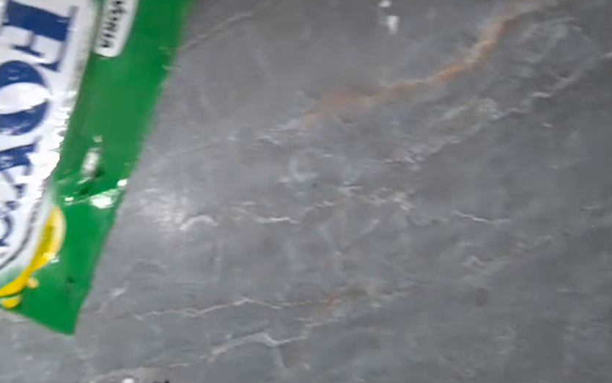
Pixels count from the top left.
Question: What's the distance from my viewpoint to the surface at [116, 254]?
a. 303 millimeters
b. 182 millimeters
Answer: b.

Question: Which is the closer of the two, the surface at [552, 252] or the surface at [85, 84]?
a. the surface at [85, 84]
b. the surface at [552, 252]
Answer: a.

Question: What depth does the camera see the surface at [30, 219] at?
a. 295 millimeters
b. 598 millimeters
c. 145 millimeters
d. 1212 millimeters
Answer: c.

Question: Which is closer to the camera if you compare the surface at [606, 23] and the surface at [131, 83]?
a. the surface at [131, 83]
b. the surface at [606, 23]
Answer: a.

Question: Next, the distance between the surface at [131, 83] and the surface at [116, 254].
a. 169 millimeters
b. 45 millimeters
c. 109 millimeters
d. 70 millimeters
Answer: d.

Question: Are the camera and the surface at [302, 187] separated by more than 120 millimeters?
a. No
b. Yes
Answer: b.

